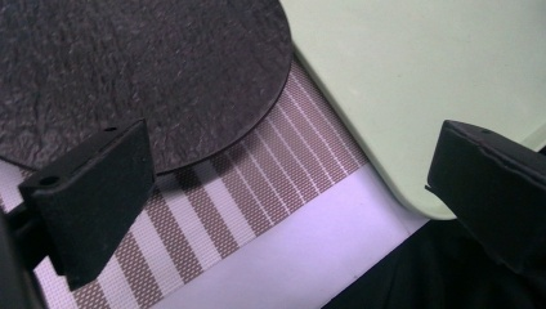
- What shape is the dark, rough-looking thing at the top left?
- It looks round, though part of it is out of view.
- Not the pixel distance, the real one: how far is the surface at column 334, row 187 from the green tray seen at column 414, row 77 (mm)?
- Just about 128 mm.
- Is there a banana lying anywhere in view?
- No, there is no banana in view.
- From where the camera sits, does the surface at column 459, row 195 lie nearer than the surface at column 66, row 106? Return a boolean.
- True
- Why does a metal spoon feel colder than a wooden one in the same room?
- Metal conducts heat away from your hand faster than wood does.
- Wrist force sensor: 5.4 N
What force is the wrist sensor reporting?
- 5.4 N
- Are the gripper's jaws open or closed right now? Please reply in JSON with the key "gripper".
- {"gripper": "open"}
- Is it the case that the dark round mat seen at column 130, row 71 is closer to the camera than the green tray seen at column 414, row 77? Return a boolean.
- True
